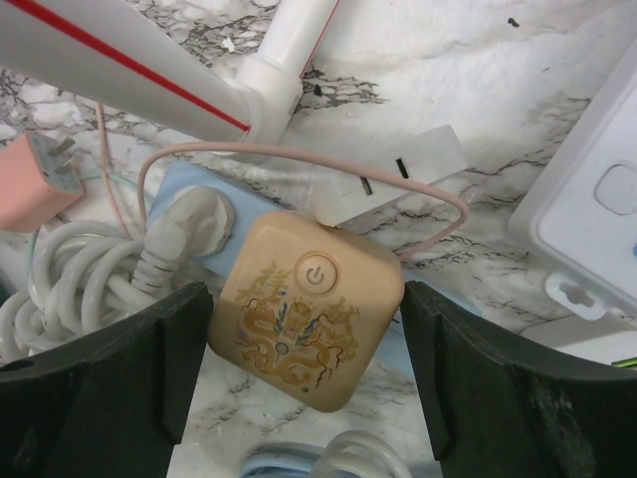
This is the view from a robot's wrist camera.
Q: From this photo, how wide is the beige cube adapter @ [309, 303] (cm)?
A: I'd estimate 5.4 cm.
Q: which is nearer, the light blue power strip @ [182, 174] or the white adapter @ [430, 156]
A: Going with the white adapter.
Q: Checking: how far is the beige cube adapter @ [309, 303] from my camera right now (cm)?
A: Roughly 12.8 cm from the viewpoint.
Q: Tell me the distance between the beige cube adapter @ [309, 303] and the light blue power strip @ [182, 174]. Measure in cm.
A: It's about 11.1 cm.
